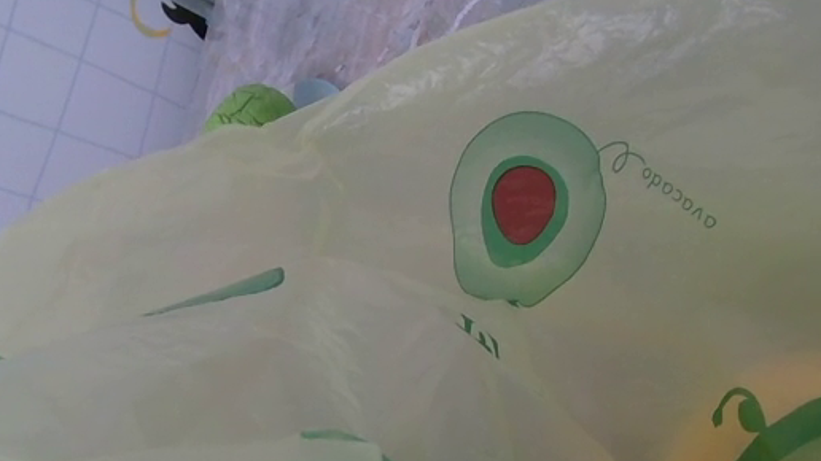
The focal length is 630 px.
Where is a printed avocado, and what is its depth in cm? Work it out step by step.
Location: (525, 191)
Endpoints: (528, 112), (528, 306)
Span in pixels = 306 - 112 = 194 px
Physical span ≈ 6.8 cm
Depth = focal length × physical span / span in pixels = 630 × 6.8 / 194 = 22.1 cm
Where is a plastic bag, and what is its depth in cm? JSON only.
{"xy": [529, 263], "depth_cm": 22.0}
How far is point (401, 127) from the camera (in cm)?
22.8
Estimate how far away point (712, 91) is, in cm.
20.0
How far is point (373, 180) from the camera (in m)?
0.232
